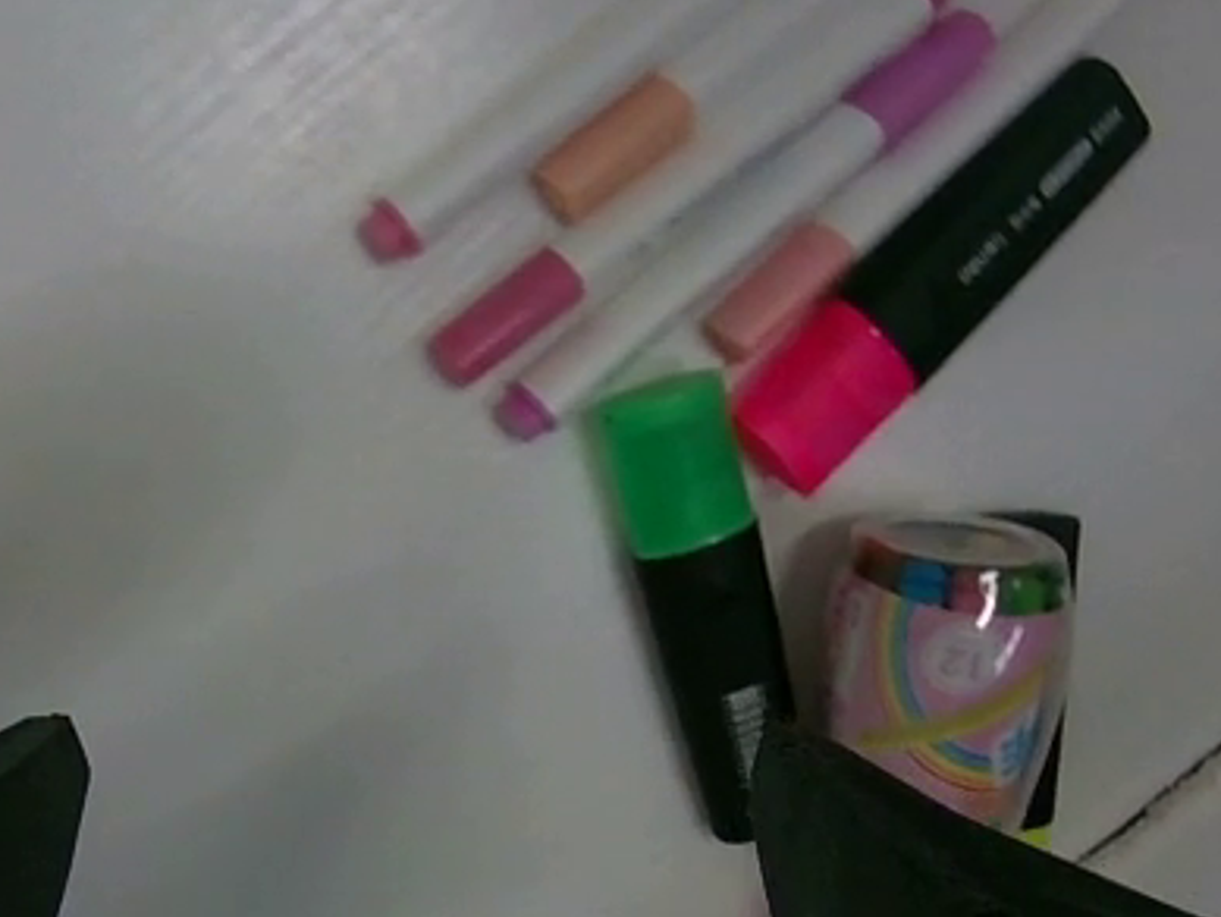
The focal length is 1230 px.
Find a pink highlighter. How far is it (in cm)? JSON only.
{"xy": [949, 271], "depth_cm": 24.5}
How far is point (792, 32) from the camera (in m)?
0.23
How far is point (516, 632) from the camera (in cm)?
25.9
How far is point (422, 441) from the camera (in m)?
0.24
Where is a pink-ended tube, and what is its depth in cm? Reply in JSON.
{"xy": [949, 642], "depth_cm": 23.3}
